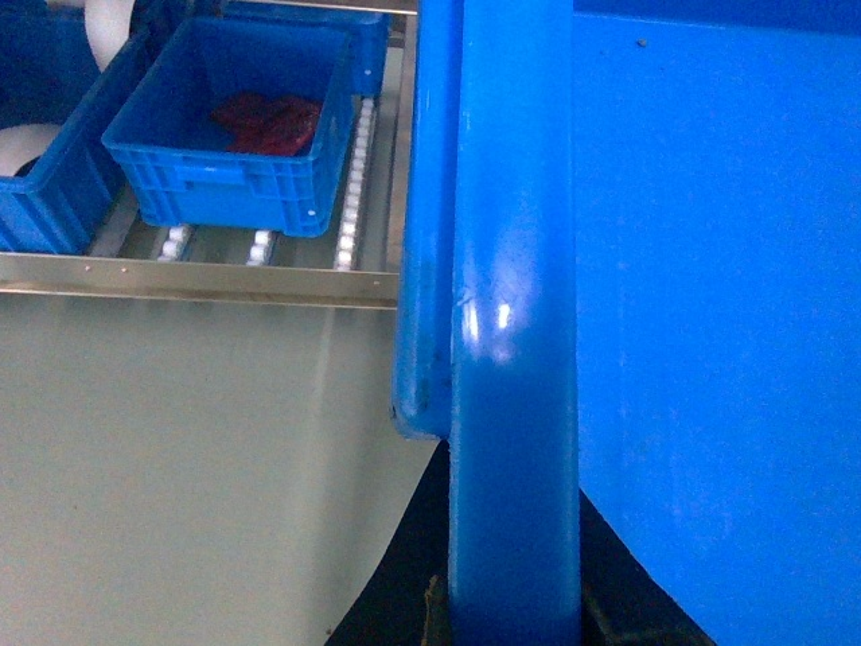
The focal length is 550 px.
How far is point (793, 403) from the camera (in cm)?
23.1
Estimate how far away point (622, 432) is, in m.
0.220
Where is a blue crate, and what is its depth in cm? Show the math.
Pixel: (205, 194)
Endpoints: (117, 116), (348, 134)
Apparent size = sqrt((348 - 117)**2 + (134 - 116)**2) = 232 px
Actual size ~ 39.8 cm
Distance = focal length * actual size / apparent size = 550 * 39.8 / 232 = 94.4 cm
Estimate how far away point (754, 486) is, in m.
0.220
